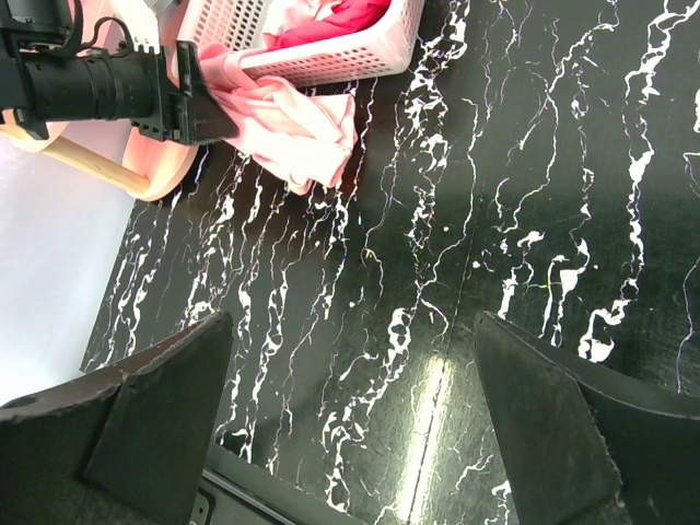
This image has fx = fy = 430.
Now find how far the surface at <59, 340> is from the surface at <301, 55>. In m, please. 0.601 metres
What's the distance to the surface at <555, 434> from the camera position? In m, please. 0.090 metres
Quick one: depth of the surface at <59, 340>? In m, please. 0.694 metres
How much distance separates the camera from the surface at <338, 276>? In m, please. 0.477 metres
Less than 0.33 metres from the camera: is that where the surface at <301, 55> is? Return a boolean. false
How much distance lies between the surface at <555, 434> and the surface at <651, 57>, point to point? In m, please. 0.415 metres
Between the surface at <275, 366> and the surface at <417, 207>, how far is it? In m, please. 0.240 metres
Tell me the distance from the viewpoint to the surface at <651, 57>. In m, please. 0.369 metres
